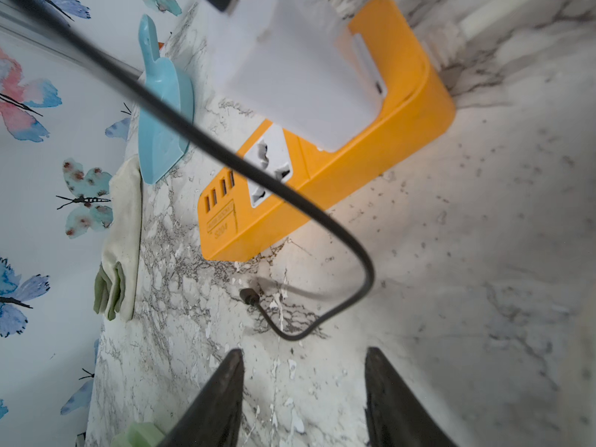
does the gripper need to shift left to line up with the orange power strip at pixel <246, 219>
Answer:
Yes
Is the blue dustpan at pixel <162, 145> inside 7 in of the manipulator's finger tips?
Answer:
No
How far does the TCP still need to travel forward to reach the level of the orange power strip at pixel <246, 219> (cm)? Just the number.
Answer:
6.0
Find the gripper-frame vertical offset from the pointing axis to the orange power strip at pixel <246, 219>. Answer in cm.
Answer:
2.8 up
